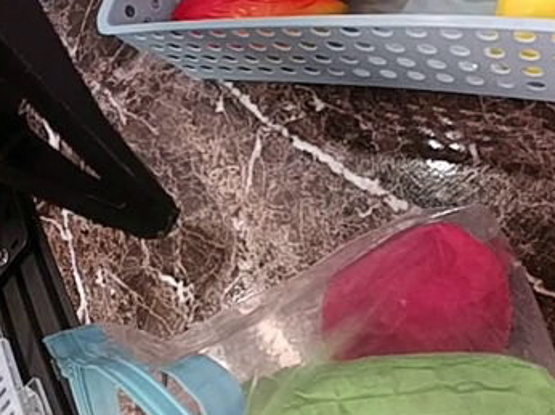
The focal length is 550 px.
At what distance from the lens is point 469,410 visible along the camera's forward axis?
136mm

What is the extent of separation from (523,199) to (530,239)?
1.9cm

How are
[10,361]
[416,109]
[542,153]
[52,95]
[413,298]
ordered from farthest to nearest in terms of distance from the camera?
1. [10,361]
2. [416,109]
3. [542,153]
4. [413,298]
5. [52,95]

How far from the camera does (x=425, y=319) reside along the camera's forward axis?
177mm

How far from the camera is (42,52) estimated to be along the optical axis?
0.12m

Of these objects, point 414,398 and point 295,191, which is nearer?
point 414,398

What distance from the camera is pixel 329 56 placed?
263 millimetres

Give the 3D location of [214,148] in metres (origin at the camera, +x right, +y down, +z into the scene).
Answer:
(-0.039, -0.037, 0.339)

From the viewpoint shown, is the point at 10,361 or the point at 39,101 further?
the point at 10,361

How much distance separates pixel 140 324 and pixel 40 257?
126 millimetres

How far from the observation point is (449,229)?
19.4cm

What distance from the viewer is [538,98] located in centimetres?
23.8

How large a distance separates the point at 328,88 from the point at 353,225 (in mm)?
82

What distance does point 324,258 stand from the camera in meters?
0.28

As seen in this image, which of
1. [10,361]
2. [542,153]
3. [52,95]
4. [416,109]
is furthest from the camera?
[10,361]

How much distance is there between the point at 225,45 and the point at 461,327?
7.29 inches

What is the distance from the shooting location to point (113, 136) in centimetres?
13.1

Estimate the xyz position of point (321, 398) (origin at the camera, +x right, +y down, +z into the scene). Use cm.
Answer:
(1.2, 4.9, 13.6)

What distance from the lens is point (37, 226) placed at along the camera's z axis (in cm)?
41.2

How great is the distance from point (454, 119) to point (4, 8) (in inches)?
8.45

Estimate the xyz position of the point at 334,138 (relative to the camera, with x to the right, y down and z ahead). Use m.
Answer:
(0.031, -0.037, 0.298)

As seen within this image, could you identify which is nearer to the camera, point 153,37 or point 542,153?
point 542,153

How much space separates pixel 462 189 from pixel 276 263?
105mm
